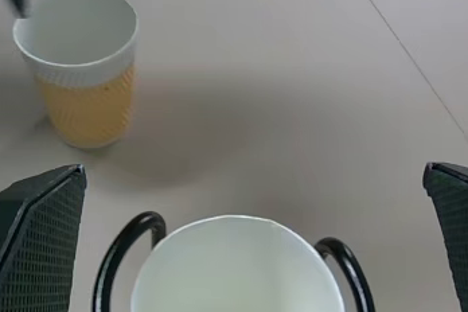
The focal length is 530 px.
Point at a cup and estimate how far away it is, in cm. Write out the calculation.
Pixel: (75, 42)
Endpoints: (40, 87), (135, 44)
Apparent size = √((135 − 40)² + (87 − 44)²) = 104 px
Actual size ≈ 6.2 cm
Depth = focal length × actual size ÷ apparent size = 530 × 6.2 ÷ 104 = 31.6 cm
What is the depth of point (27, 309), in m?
0.07
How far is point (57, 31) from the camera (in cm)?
33.3
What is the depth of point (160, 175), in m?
0.34
